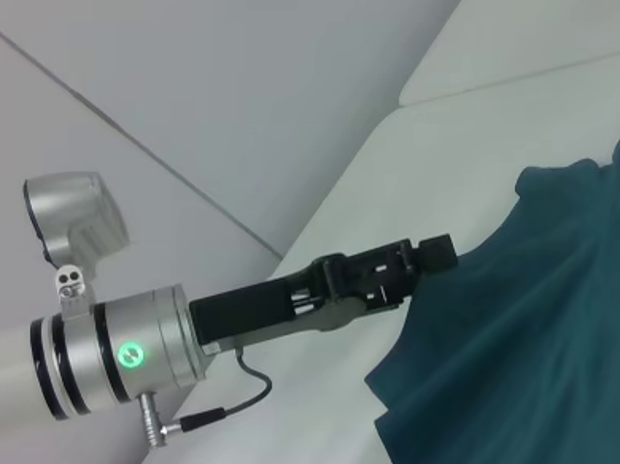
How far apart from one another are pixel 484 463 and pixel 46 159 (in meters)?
0.54

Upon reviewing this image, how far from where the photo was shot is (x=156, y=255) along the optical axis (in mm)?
917

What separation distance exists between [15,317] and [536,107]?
494mm

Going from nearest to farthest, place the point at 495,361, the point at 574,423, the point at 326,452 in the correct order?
1. the point at 574,423
2. the point at 495,361
3. the point at 326,452

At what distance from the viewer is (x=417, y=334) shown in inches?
23.00

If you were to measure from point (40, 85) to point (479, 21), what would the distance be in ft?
1.30

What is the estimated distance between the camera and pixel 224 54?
918 mm

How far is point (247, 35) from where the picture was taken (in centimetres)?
92.4

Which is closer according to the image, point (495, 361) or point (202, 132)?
point (495, 361)

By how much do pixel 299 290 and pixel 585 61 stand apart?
0.28 meters

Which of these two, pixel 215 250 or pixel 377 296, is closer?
pixel 377 296

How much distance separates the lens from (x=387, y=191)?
80.2 centimetres

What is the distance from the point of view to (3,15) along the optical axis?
0.84 metres

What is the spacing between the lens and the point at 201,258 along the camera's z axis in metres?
0.93

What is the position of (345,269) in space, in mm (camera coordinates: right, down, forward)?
(20, 21, 528)

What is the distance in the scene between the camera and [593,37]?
26.51 inches

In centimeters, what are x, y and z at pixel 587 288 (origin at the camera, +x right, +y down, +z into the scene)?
(14.1, 2.9, 48.4)

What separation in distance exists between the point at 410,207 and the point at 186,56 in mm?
290

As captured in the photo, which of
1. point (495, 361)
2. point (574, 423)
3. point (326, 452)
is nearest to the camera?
point (574, 423)

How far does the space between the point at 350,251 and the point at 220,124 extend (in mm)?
219

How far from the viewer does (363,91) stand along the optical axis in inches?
38.47

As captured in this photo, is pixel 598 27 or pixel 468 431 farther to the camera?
pixel 598 27

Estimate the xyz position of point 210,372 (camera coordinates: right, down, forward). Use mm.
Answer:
(-91, 129, 886)
